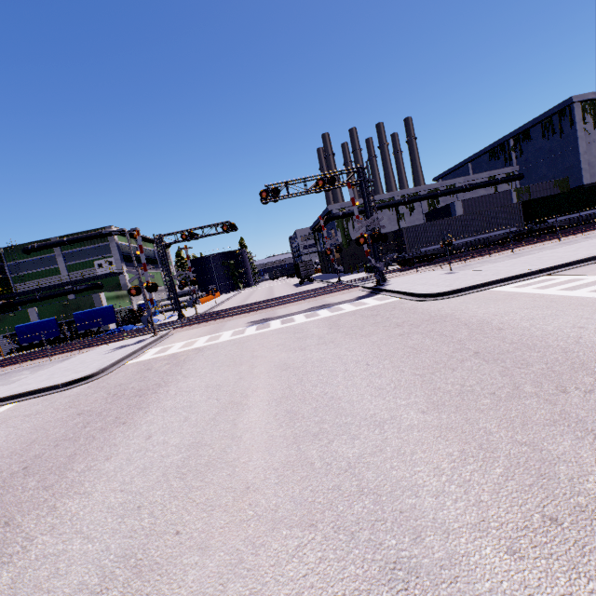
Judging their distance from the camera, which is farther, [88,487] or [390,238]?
[390,238]

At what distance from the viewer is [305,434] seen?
16.7ft

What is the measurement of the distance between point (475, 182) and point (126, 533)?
55749mm

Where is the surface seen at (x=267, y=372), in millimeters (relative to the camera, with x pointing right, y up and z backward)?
(-892, -2182, -8781)

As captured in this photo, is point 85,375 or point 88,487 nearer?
point 88,487

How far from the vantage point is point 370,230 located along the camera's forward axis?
74.3 feet

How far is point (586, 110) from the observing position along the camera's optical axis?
3772 cm

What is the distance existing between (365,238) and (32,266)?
2006 inches

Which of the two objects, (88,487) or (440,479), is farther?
(88,487)

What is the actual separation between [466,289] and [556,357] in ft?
27.6

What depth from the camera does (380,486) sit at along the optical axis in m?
3.60

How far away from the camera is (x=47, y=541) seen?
12.9 feet

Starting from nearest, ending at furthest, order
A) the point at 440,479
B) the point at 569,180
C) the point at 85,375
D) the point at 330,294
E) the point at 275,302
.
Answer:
the point at 440,479, the point at 85,375, the point at 330,294, the point at 275,302, the point at 569,180

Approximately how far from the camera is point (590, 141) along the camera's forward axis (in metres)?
38.1

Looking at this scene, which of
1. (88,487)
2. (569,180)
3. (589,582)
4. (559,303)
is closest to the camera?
(589,582)

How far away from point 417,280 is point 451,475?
17.4 meters

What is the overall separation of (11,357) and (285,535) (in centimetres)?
3743

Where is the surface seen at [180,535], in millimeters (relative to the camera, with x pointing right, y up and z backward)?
(-1404, -2824, -3551)

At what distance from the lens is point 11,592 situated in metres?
3.28

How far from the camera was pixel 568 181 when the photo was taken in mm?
40094

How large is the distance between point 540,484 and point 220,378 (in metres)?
7.82

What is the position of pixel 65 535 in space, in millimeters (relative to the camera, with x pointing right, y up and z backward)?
(-3087, -3161, -3959)

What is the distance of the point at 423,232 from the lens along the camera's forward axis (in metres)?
29.2
